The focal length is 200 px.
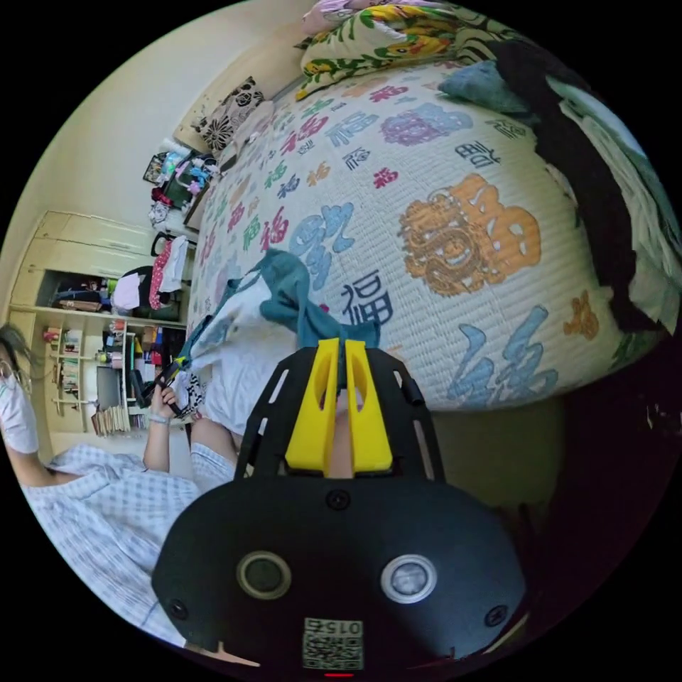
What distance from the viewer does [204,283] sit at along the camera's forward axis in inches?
27.63

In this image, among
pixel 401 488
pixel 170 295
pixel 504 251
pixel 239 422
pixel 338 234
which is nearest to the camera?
pixel 401 488

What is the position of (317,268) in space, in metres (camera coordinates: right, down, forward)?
(-0.044, -0.136, 0.331)

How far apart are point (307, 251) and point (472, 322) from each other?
0.976ft

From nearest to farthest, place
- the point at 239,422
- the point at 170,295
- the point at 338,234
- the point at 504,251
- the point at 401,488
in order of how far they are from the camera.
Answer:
the point at 401,488
the point at 504,251
the point at 338,234
the point at 239,422
the point at 170,295

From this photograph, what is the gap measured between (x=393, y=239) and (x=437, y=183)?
0.12 metres

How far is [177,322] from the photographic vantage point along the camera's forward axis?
1.98m

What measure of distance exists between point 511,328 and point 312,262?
0.32 metres

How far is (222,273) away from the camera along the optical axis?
585 mm

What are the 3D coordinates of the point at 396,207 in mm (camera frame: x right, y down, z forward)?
(81, -208, 250)

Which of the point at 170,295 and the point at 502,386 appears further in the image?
the point at 170,295

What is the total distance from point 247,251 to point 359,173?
361 millimetres

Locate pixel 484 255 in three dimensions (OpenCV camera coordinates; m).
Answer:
(0.168, -0.108, 0.188)

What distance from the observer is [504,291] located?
0.579ft

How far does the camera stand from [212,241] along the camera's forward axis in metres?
0.72

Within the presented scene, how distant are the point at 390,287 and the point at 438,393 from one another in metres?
0.15

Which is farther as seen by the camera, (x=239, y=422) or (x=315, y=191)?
(x=239, y=422)

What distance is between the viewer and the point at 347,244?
0.974ft

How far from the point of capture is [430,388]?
0.738ft

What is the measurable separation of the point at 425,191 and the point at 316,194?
23.0 centimetres

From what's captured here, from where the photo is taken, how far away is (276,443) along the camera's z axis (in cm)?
6.4

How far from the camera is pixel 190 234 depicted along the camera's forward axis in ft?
4.90
